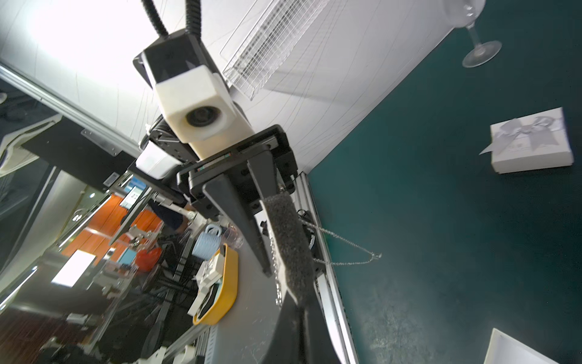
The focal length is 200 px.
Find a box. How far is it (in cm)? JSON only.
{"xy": [530, 144], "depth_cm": 29.0}
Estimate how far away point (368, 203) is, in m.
0.482
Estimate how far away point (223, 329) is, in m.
0.609
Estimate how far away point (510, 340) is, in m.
0.230
